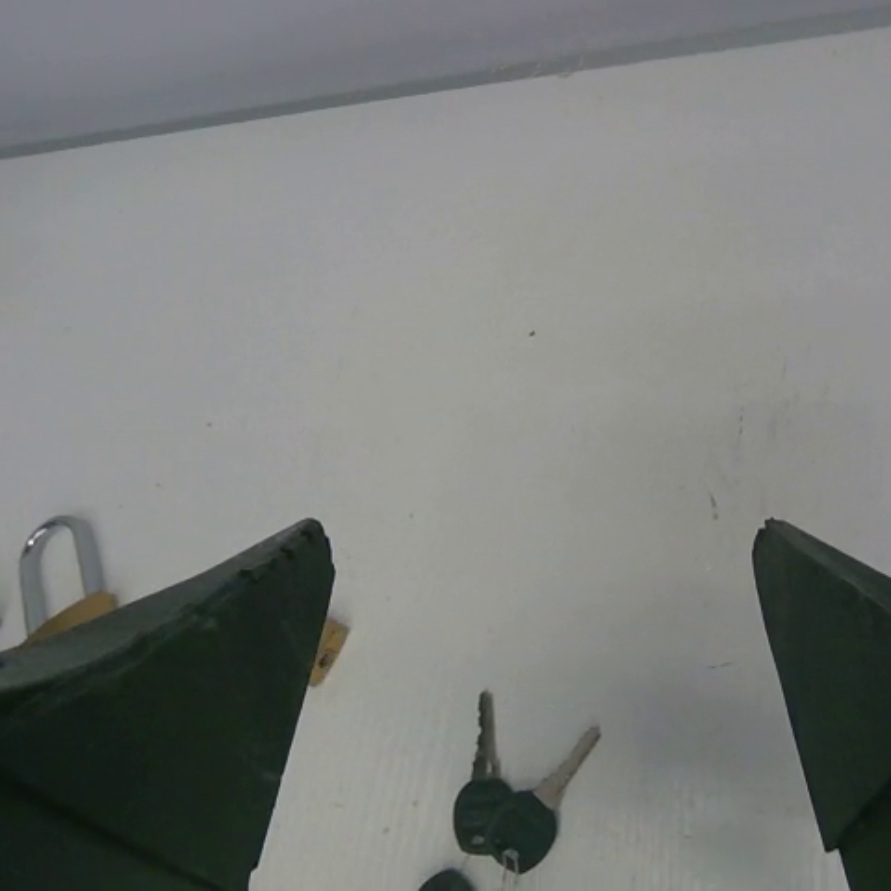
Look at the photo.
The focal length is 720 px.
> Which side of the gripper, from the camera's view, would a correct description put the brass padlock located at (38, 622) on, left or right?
Left.
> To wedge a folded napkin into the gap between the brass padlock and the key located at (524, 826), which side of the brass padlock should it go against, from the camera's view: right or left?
Right.
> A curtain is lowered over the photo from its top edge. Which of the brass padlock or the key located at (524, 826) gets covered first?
The brass padlock.
